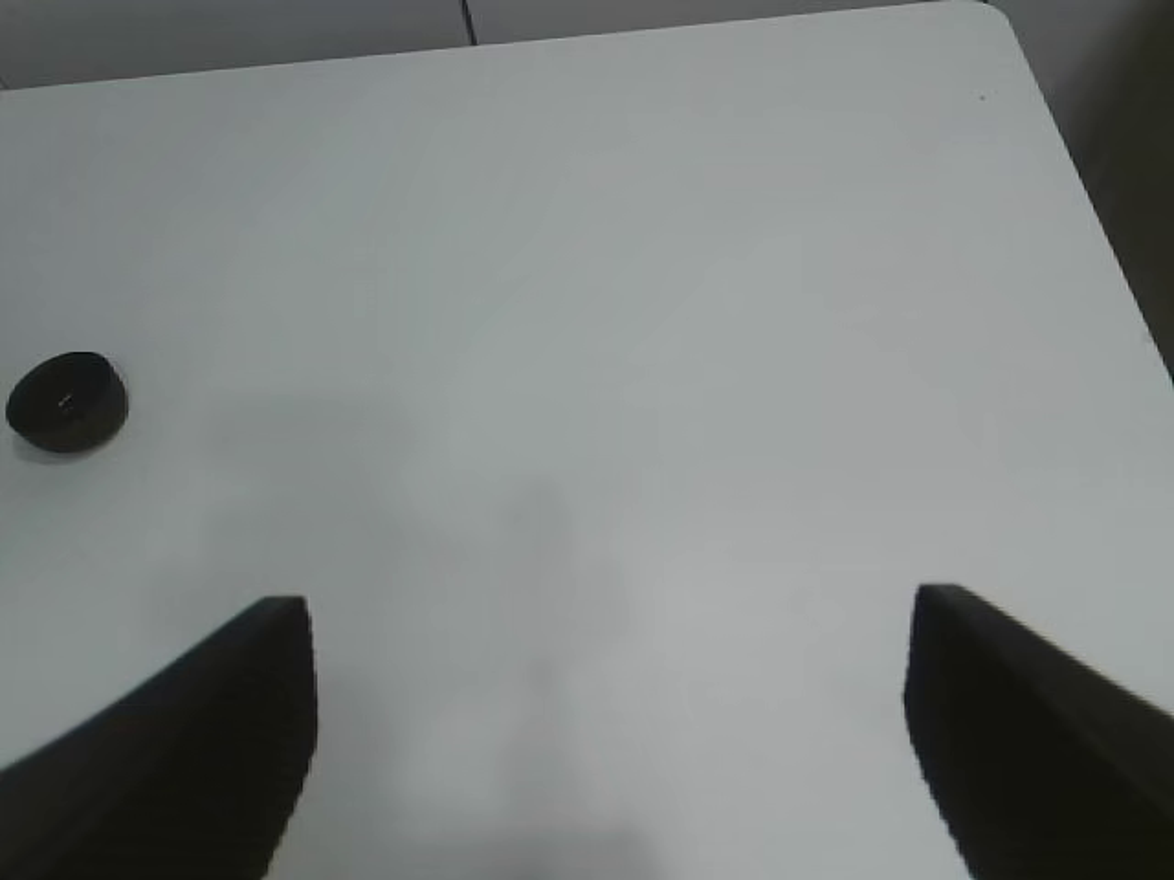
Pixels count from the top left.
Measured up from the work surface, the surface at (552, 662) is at 0 millimeters.
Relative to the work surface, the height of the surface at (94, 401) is 17 millimeters.
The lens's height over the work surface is 349 millimeters.
